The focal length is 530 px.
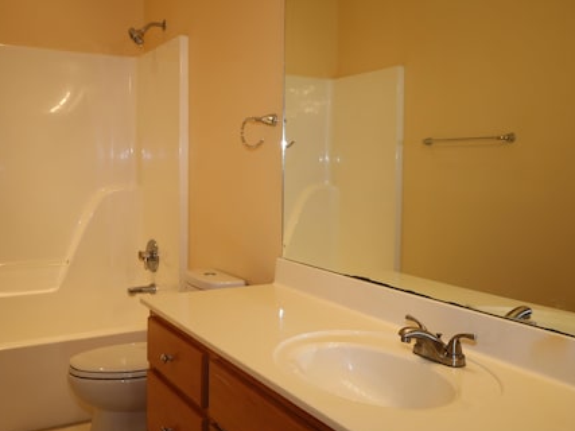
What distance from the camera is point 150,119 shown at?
123 inches

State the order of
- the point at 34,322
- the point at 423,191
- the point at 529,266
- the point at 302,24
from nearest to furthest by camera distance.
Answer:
the point at 529,266, the point at 423,191, the point at 302,24, the point at 34,322

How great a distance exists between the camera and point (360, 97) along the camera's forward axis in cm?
174

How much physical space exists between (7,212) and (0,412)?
3.74ft

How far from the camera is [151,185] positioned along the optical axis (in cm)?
315

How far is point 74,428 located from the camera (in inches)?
99.0

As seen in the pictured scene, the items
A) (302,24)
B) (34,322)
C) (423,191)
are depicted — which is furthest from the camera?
(34,322)

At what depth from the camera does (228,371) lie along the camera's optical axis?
126 cm

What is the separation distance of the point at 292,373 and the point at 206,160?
5.23ft

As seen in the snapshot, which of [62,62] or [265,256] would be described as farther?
[62,62]

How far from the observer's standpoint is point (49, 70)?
10.2 ft

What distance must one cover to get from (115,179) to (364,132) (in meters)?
2.10

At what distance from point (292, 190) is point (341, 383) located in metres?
0.84

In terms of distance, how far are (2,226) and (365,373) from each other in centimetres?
250

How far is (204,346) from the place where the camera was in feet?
4.52

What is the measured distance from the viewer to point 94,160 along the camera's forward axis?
3.28m

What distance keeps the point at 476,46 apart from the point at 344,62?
1.80ft

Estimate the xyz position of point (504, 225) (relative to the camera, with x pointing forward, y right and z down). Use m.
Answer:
(1.30, 0.52, 0.02)

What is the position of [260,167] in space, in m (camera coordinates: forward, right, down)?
(2.14, -0.11, -0.19)

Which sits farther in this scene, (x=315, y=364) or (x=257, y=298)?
(x=257, y=298)

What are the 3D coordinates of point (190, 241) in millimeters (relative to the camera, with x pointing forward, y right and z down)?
(2752, -498, 134)

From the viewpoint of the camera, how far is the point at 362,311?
1582 mm
